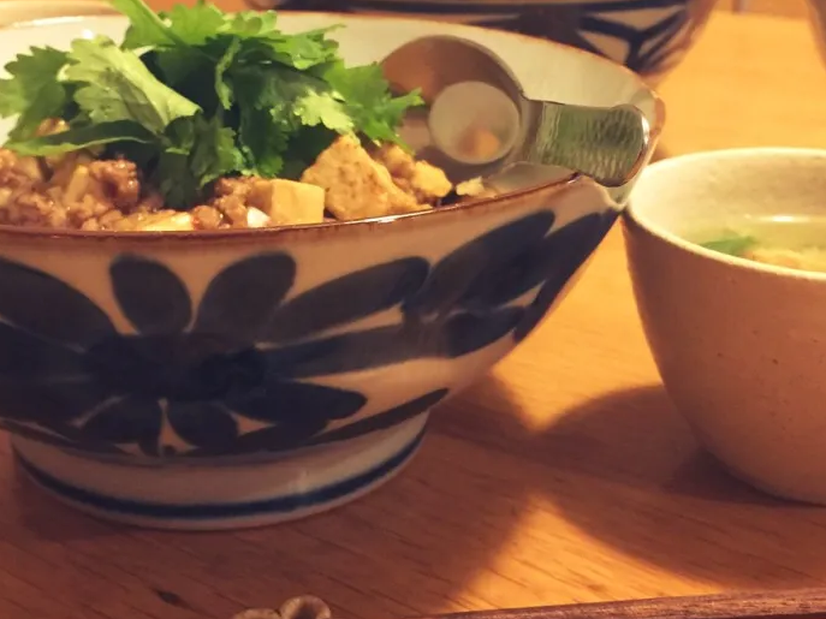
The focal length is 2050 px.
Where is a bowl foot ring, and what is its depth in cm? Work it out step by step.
Location: (223, 480)
Opposite edges: (35, 483), (406, 462)
Span in the image = √((406 - 35)² + (483 - 462)²) = 372 px
Actual span ≈ 9.2 cm
Depth = focal length · actual span / span in the image = 2050 · 9.2 / 372 = 50.7 cm
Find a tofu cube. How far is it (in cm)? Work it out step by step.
Location: (356, 183)
Opposite edges: (315, 160), (419, 210)
Span in the image = √((419 - 315)² + (210 - 160)²) = 115 px
Actual span ≈ 3.0 cm
Depth = focal length · actual span / span in the image = 2050 · 3.0 / 115 = 53.5 cm
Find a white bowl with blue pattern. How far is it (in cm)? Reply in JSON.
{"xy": [588, 21], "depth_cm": 71.8}
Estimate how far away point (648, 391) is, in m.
0.582
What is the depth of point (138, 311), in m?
0.448
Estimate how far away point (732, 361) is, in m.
0.510
